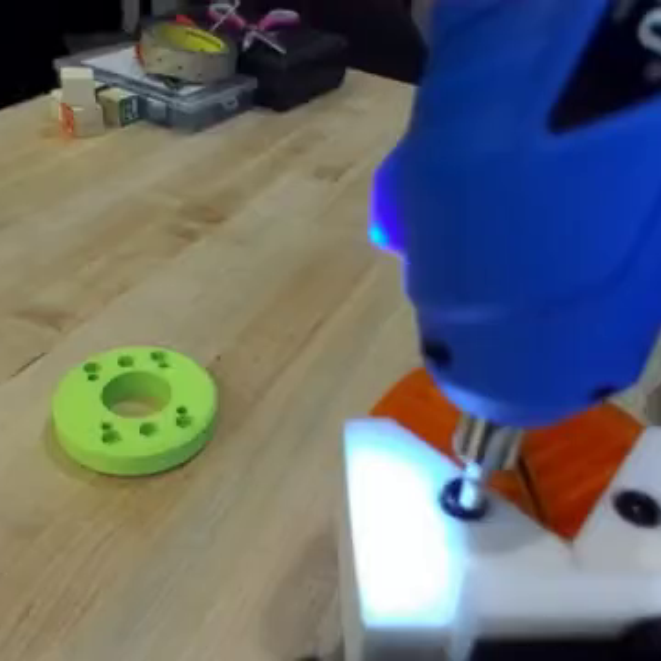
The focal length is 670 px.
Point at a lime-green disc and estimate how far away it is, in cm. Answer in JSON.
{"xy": [136, 395], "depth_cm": 39.0}
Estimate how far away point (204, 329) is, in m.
0.455
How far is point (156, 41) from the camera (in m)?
0.730
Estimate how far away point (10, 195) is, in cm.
56.8
